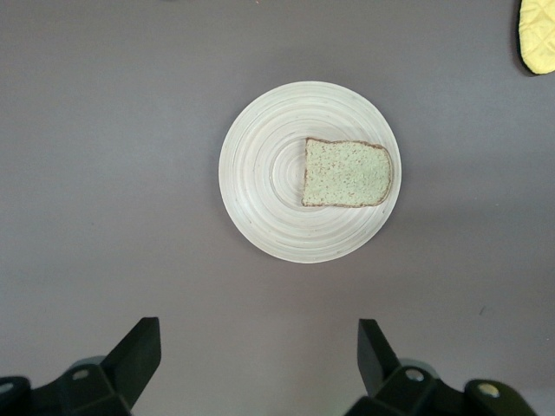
- depth offset pixel x=34, y=345 relative to pixel x=368, y=187: 11.7 centimeters
- depth offset pixel x=505, y=360 relative to pixel x=460, y=35: 9.6 centimeters
- camera depth of pixel x=341, y=279: 63.0 centimeters
- distance camera to pixel x=446, y=298: 62.8 centimeters
- pixel x=354, y=370 distance to camera: 65.9 centimeters
- d(pixel x=354, y=370, pixel x=460, y=35): 63.2 centimeters
